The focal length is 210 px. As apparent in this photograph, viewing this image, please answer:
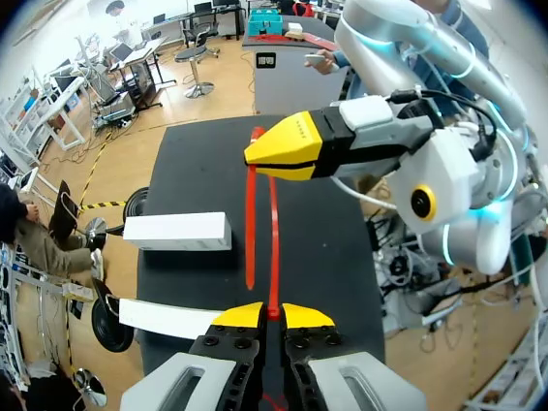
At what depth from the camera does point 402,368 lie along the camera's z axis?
91.5 cm

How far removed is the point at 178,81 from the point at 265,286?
3002 millimetres

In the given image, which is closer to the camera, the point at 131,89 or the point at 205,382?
the point at 205,382

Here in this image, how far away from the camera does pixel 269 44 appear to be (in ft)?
4.047

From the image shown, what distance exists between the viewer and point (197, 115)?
1.922 metres

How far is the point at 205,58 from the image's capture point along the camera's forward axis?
8.743 ft

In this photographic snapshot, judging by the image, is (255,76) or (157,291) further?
(255,76)

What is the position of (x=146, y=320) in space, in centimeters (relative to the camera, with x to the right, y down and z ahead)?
(-28.1, 24.6, 33.3)

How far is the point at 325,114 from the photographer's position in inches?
4.61

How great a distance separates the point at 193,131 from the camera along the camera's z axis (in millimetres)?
734

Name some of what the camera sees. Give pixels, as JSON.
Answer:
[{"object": "red tape", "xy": [275, 252]}]

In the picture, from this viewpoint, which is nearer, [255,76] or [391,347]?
[391,347]

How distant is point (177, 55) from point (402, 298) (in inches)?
115.21

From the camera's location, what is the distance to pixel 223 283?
489 mm

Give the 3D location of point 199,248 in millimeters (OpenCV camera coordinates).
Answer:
(-195, 112, 506)

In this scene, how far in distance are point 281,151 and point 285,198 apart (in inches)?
19.27

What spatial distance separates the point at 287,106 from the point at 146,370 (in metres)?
2.075

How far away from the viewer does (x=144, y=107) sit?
2008 mm
